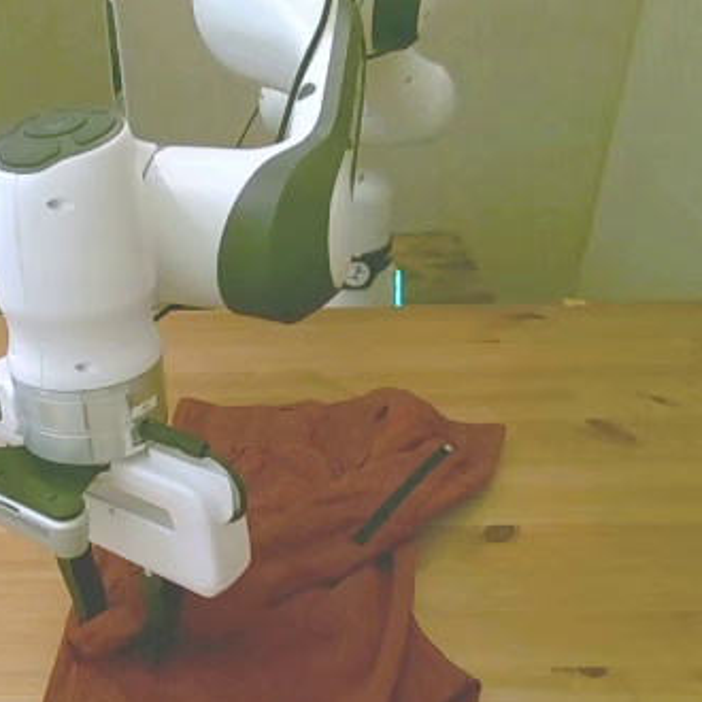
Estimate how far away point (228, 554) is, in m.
0.468
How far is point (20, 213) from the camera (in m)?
0.404
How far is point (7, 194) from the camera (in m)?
0.405
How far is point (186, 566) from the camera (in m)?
0.471
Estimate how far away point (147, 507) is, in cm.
47.7
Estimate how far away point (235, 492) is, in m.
0.452
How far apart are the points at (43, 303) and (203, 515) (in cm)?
13.9
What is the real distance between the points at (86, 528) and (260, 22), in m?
0.357
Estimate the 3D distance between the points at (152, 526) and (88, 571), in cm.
12.7
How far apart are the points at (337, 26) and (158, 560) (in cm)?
35.5
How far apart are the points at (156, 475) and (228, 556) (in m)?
0.062
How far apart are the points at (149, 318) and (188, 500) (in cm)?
10.1
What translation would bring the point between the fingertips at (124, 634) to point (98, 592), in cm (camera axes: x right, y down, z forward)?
-2.0, -2.5, 1.5
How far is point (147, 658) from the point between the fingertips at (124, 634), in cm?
3.6
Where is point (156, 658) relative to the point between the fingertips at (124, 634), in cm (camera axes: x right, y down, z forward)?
2.5, 0.6, -3.0
